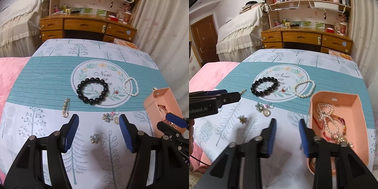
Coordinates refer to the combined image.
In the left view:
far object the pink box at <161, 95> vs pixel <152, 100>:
The pink box at <161, 95>
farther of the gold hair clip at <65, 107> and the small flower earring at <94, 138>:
The gold hair clip
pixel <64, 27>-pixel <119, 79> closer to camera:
Pixel <119, 79>
